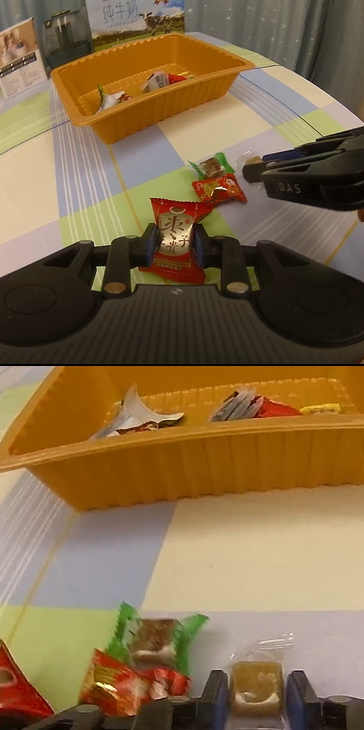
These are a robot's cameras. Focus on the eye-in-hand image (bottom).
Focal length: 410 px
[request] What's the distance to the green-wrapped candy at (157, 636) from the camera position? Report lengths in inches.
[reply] 7.0 in
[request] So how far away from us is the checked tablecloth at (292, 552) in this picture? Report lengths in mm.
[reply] 218 mm
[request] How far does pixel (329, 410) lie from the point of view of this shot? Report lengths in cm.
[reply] 29.1 cm
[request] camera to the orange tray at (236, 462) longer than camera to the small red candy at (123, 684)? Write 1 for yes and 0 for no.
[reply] 1
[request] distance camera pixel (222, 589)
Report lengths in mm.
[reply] 209 mm
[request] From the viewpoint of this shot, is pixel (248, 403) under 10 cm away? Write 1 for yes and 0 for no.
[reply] 0
